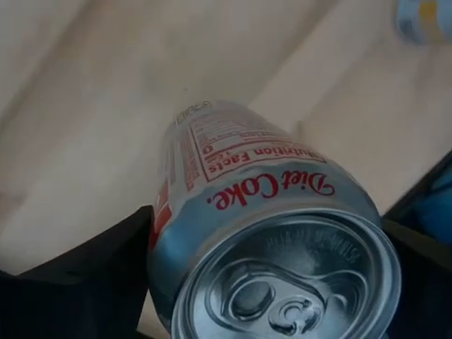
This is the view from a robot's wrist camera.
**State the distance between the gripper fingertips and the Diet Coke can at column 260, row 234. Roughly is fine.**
46 millimetres

